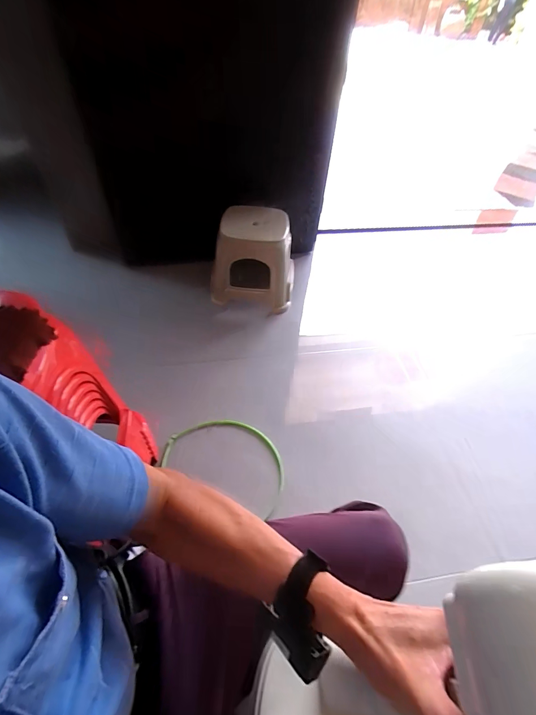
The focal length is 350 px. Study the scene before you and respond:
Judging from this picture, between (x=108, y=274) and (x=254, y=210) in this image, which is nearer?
(x=254, y=210)

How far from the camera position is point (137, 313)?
5.257 ft

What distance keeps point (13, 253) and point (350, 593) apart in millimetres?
1981

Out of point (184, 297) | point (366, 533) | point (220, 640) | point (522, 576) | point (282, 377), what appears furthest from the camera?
point (184, 297)

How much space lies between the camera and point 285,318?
143.8 centimetres

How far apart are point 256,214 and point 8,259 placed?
4.033ft

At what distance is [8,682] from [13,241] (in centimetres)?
197.2

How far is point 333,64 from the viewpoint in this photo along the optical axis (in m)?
0.59

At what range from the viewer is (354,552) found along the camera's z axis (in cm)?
49.1

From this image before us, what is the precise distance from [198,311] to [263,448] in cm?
70.6

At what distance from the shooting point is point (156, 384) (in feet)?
4.42

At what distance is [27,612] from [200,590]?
0.26 m

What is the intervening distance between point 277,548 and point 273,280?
110.6cm

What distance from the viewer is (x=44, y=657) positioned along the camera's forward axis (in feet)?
0.70

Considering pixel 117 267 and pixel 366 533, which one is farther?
pixel 117 267

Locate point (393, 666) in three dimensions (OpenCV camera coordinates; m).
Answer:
(0.087, 0.214, 0.245)

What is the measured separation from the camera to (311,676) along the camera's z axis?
1.051ft

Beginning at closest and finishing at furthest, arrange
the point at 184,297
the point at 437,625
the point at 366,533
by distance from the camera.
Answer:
the point at 437,625, the point at 366,533, the point at 184,297

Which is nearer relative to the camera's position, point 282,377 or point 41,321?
point 41,321

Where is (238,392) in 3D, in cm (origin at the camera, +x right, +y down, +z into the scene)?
(-11.1, 13.0, 132.6)

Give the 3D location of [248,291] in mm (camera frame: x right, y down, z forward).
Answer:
(-76, -257, 1378)

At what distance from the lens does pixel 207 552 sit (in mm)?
348

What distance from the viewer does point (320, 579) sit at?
313mm
